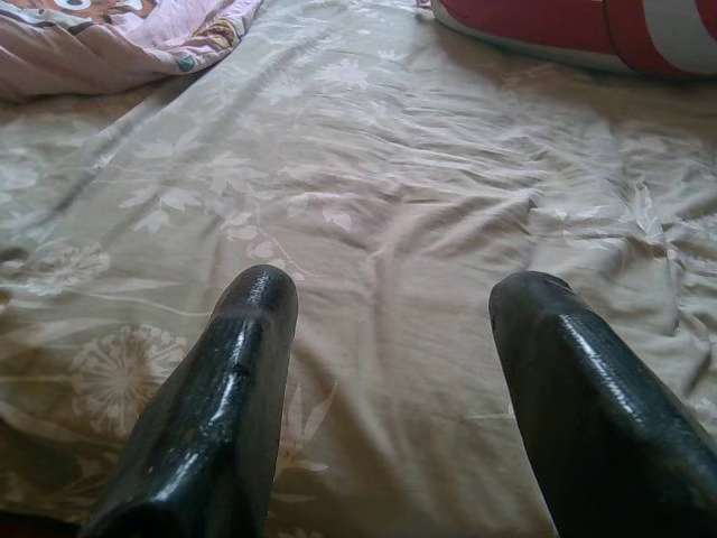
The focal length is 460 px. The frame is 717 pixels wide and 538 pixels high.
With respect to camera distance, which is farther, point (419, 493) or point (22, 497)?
point (22, 497)

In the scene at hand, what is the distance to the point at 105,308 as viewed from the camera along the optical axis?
1.153 feet

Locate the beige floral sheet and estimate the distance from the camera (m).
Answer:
(370, 212), 0.456 m

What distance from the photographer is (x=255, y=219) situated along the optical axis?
17.10 inches

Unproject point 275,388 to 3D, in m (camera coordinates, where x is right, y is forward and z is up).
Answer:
(-0.014, 0.080, -0.021)

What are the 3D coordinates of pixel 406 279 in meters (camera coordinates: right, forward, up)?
(0.044, 0.401, -0.011)

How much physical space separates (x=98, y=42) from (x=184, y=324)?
1.244ft

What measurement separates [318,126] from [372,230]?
0.19 m

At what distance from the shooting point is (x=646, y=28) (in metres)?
0.65

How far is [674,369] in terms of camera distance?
36.1 cm

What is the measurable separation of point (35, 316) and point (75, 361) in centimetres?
5.1

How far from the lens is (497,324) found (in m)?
0.10

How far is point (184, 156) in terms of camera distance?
48.8cm

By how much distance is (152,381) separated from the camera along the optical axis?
32.6 centimetres

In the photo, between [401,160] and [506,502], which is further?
[401,160]

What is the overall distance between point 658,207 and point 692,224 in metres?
0.04

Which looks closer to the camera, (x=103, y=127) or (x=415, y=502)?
(x=415, y=502)

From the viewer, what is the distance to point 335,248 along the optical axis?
41.9 cm
